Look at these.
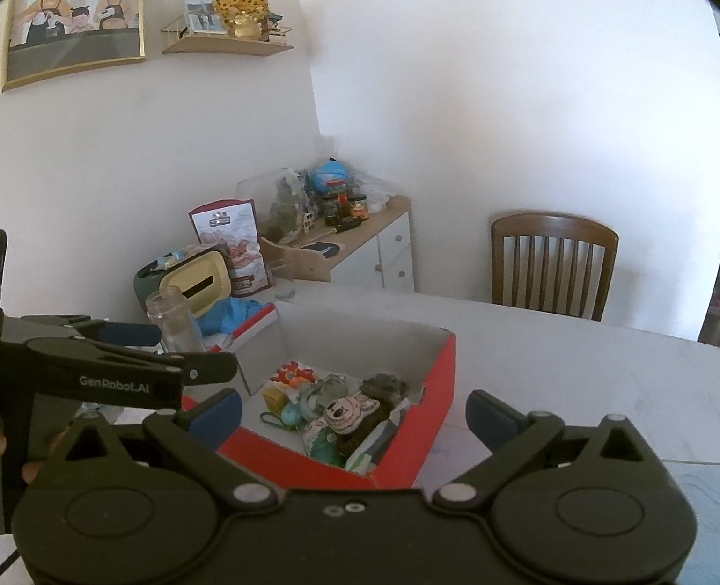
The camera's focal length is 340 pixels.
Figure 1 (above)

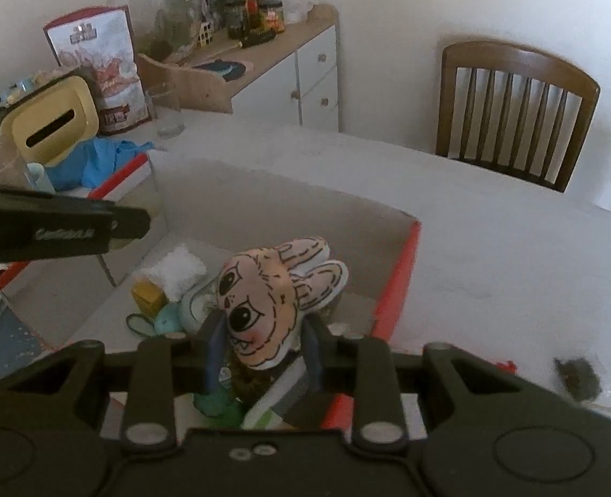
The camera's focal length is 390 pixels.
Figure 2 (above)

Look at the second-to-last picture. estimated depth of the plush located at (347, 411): 33.6 centimetres
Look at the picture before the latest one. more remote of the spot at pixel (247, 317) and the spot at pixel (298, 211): the spot at pixel (298, 211)
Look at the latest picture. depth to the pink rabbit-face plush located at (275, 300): 13.7 centimetres
